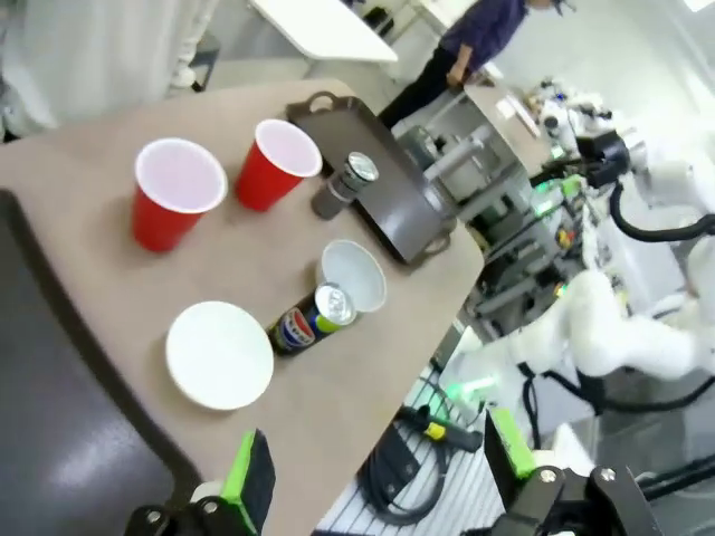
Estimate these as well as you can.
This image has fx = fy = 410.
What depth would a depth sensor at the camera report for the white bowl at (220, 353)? 391 mm
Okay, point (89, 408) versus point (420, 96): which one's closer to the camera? point (89, 408)
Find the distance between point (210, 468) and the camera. 360 mm
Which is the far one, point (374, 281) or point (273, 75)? point (273, 75)
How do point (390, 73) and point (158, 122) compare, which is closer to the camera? point (158, 122)
